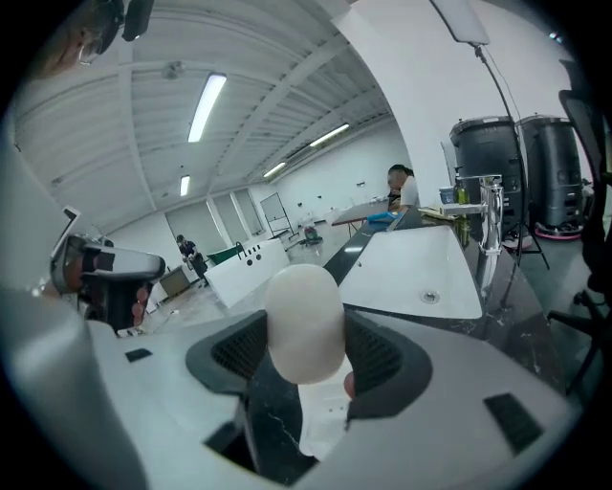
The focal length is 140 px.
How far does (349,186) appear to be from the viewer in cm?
451.9

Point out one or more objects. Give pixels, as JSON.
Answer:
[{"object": "ribbed white ceiling", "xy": [143, 125]}]

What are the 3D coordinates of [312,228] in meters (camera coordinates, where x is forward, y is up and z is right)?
(3.531, 0.360, 0.195)

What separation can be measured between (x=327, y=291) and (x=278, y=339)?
1.92 inches

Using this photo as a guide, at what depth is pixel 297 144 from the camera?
371.2 centimetres

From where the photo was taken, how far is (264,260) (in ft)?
8.843

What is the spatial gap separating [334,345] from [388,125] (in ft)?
16.819

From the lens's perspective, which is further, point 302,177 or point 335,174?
point 302,177

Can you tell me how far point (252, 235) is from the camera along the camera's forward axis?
17.371ft

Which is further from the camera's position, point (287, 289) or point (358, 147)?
point (358, 147)

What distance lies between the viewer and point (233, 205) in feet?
16.561

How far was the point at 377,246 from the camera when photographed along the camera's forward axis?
0.496m

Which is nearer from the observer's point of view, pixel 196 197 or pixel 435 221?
pixel 435 221

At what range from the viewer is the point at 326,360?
3.45 inches

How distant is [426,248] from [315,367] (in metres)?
0.486

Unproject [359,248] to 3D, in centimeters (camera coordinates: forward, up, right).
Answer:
(51.1, -2.0, 20.1)

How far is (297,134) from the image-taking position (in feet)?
11.309

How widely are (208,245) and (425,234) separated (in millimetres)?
5703
